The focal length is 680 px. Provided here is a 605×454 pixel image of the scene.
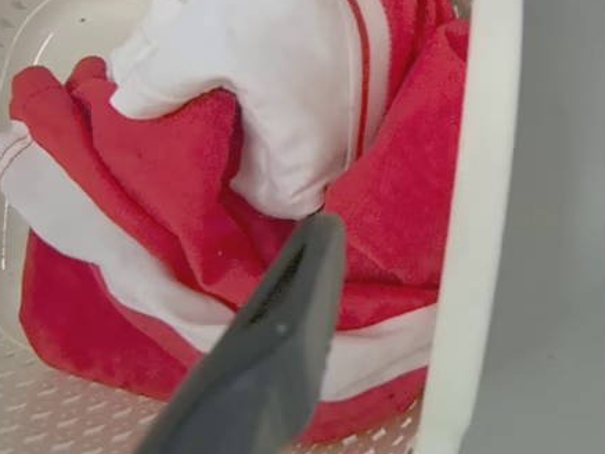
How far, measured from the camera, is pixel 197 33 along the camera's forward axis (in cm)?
24.0

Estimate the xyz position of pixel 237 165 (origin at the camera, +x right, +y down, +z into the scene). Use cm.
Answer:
(-2.3, -2.3, 26.6)

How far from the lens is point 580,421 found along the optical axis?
10.70 inches

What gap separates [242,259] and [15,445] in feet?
0.370

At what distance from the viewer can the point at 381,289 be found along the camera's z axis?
0.791 feet

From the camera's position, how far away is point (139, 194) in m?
0.268

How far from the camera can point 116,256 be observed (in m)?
0.268

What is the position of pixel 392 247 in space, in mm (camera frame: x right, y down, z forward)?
(31, 7, 241)

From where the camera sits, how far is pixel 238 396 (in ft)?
0.280

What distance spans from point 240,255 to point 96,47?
17.4cm

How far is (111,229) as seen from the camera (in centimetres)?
27.2

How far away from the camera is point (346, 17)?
248 millimetres

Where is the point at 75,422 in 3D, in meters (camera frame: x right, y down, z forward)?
(-0.089, 0.078, 0.304)

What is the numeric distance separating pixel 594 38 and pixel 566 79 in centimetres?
2.2

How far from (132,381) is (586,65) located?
0.243 m

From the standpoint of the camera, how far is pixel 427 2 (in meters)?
0.256
